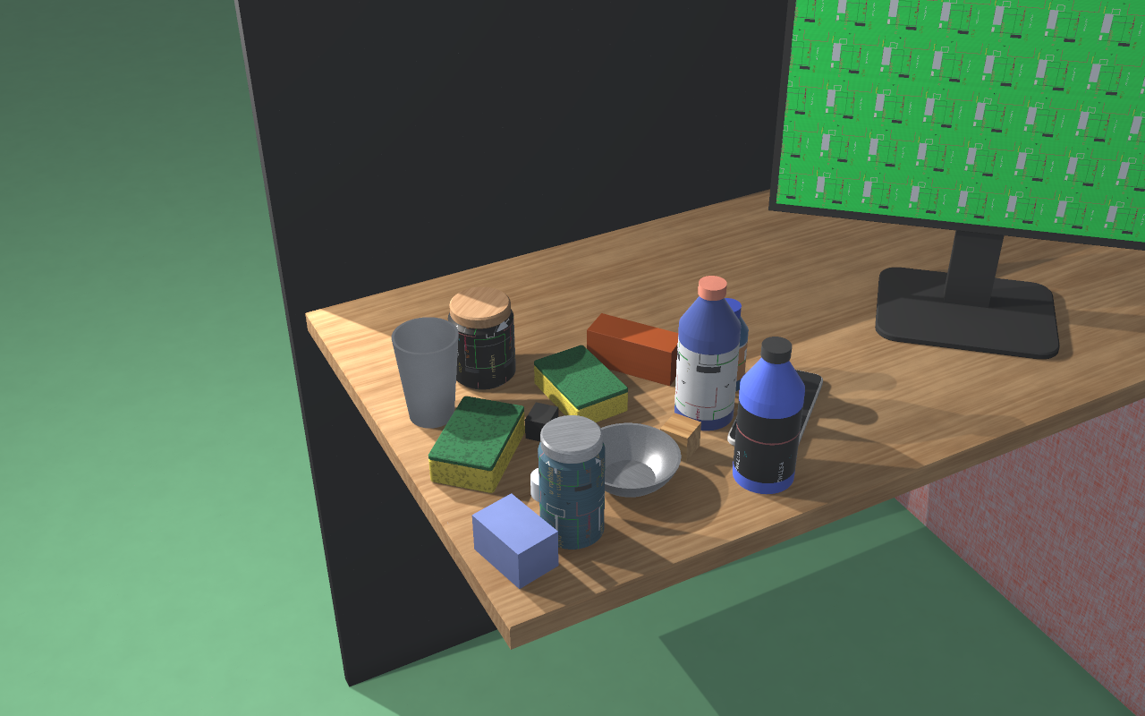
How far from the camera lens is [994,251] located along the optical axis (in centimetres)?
154.7

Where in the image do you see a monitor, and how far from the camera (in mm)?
[966,145], 1468 mm

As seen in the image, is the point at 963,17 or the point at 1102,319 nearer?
the point at 963,17

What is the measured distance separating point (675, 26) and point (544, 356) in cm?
52.1

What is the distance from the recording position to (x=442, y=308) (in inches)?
63.66

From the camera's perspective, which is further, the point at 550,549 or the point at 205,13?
the point at 205,13

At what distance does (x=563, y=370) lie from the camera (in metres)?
1.444

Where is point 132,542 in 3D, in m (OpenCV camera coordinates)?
(-0.833, 0.350, 2.372)

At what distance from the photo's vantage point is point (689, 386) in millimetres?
1380

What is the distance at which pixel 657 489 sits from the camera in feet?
4.246

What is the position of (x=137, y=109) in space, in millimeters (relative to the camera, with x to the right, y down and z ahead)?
(-1394, -795, 4012)

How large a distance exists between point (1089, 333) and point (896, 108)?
15.15 inches

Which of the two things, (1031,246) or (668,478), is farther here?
(1031,246)

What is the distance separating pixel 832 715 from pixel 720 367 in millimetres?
920

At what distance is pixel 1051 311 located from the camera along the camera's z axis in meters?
1.583

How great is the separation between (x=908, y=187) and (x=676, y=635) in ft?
3.211

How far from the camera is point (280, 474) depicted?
2.532 m

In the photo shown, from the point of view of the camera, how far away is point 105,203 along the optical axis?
3.490 meters
